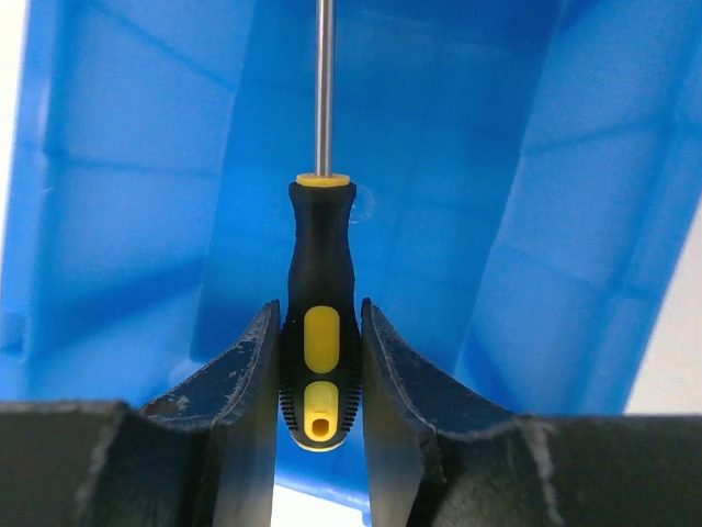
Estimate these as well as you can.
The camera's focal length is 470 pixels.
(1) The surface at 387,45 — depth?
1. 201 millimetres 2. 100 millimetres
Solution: 1. 201 millimetres
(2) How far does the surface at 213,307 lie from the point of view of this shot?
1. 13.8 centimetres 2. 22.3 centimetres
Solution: 2. 22.3 centimetres
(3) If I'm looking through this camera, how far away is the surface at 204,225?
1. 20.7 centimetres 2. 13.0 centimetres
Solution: 1. 20.7 centimetres
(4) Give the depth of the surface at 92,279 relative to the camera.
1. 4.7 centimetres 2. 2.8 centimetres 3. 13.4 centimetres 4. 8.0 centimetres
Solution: 3. 13.4 centimetres
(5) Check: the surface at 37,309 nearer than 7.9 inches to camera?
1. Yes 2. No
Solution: 1. Yes
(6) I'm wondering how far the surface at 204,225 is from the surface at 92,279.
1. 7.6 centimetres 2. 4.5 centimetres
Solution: 1. 7.6 centimetres
